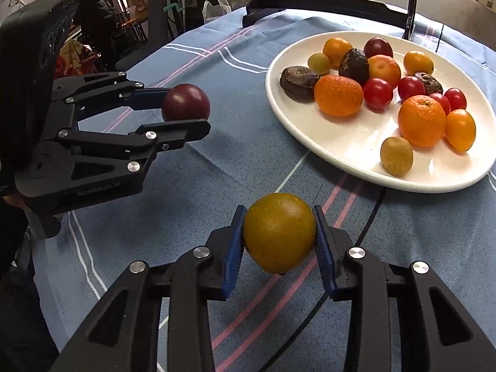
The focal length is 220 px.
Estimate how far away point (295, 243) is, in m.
0.10
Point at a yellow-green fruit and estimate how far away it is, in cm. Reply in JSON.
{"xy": [279, 224], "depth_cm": 9.6}
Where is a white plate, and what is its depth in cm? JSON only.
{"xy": [348, 142], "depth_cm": 17.8}
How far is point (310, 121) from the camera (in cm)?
19.7
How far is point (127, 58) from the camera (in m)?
1.54
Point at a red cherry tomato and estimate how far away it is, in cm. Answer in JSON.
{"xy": [378, 91], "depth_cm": 18.3}
